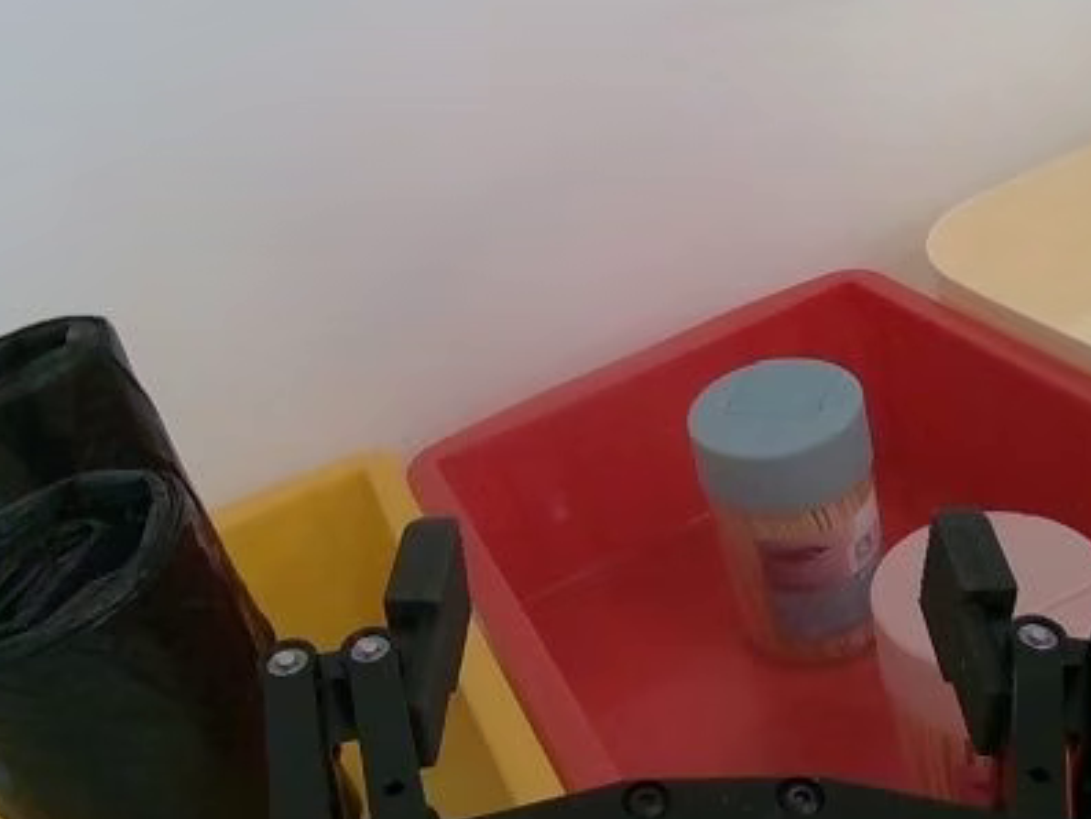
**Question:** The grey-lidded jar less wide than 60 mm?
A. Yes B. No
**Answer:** A

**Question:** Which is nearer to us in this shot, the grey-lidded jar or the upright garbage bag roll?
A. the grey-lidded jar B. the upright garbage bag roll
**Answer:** B

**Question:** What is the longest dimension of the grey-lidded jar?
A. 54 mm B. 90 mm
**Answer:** B

